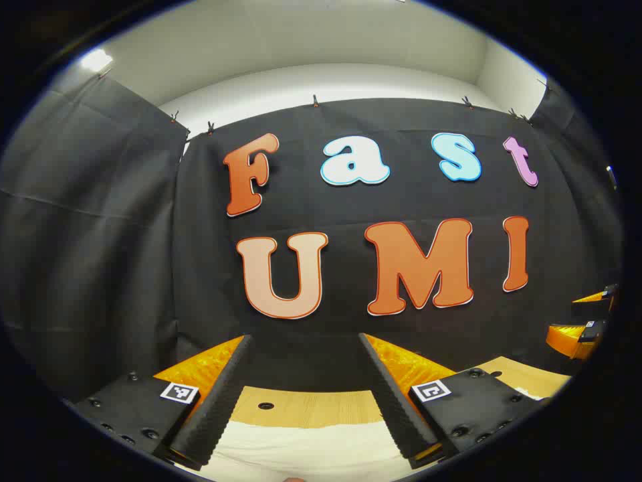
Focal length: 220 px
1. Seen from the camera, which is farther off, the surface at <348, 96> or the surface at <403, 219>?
The surface at <348, 96> is further away.
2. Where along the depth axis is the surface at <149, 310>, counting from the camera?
It's 481 mm away.
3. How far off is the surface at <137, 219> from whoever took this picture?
Approximately 490 mm.
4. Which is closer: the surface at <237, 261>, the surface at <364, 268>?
The surface at <364, 268> is nearer the lens.
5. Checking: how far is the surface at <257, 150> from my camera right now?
Looks like 719 mm.
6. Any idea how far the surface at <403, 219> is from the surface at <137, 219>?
Estimated: 833 mm.
